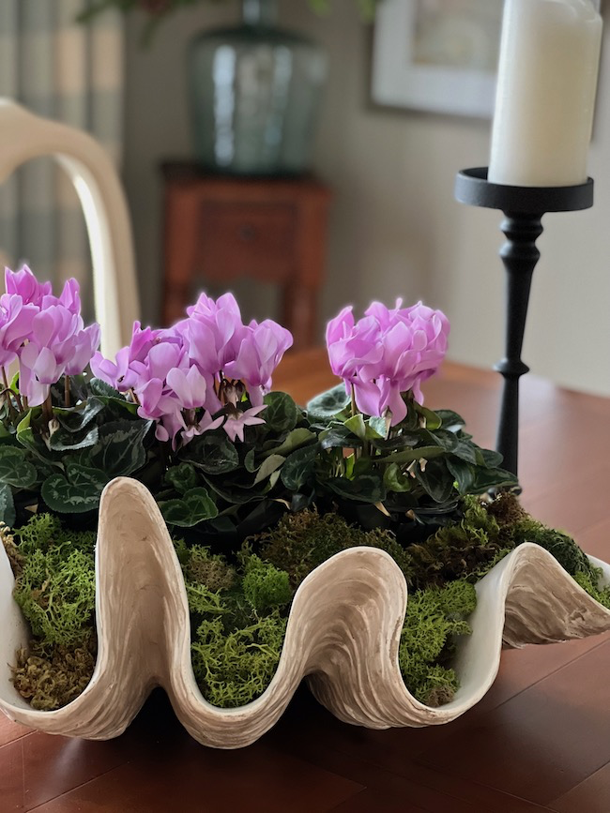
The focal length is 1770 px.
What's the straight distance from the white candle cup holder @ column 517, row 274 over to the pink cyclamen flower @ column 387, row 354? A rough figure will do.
Around 1 ft, point to point.

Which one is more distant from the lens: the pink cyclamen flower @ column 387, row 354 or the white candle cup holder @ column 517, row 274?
My answer is the white candle cup holder.

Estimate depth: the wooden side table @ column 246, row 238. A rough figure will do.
13 ft from the camera.

